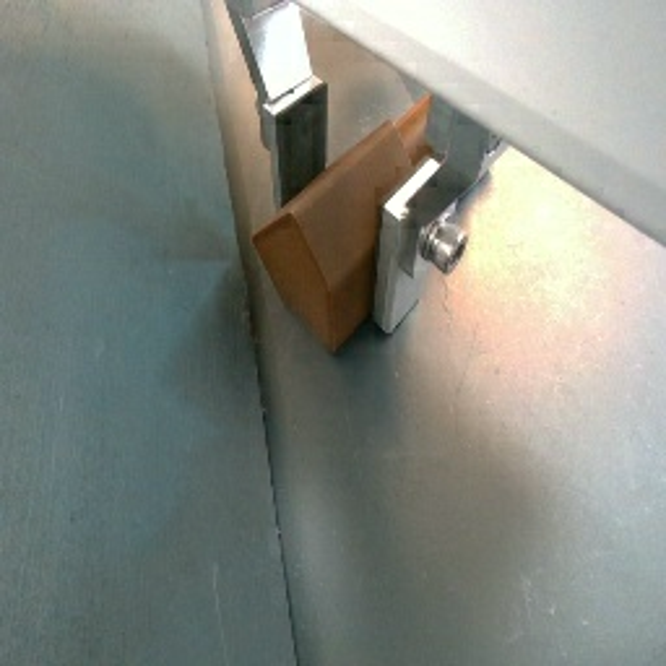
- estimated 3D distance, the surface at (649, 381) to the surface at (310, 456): 11cm
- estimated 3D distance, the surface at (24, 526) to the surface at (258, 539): 5cm
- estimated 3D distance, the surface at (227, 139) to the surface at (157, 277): 10cm
